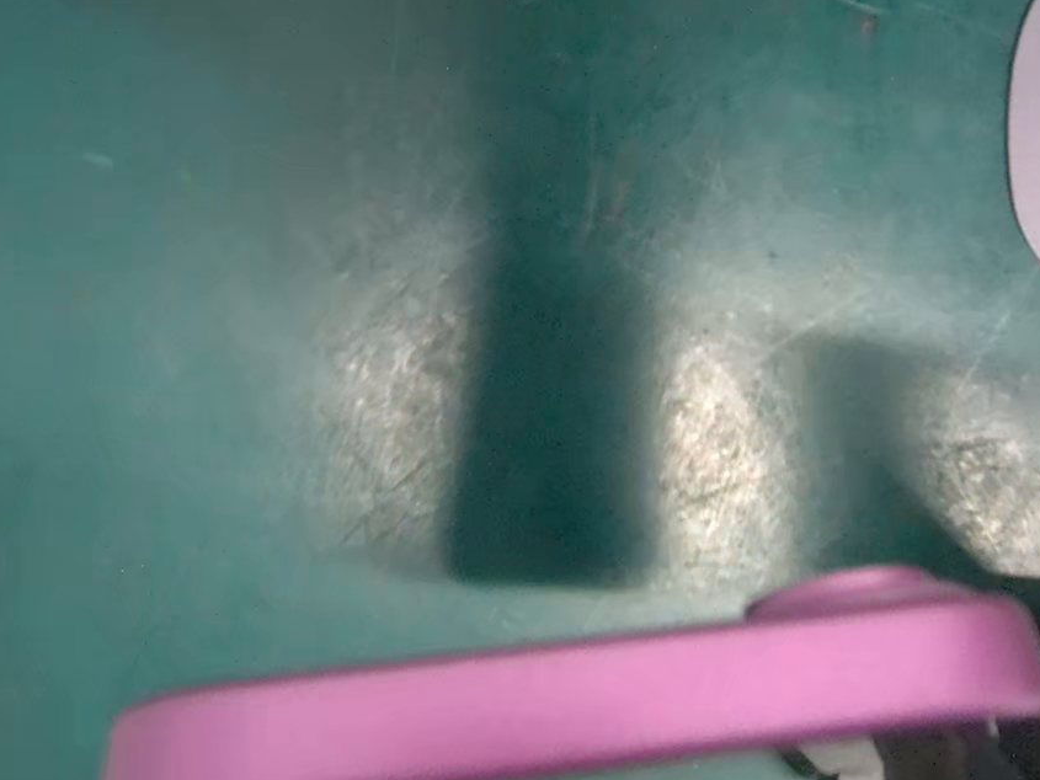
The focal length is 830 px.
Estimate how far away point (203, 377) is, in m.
0.188
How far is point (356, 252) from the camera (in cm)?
17.7
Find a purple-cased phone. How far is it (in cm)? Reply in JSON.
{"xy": [873, 651], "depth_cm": 7.1}
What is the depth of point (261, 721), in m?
0.066
